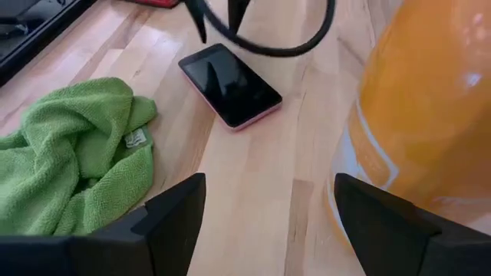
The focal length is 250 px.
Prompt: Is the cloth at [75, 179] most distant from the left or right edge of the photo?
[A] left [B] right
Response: B

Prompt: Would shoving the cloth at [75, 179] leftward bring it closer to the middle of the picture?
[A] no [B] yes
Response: A

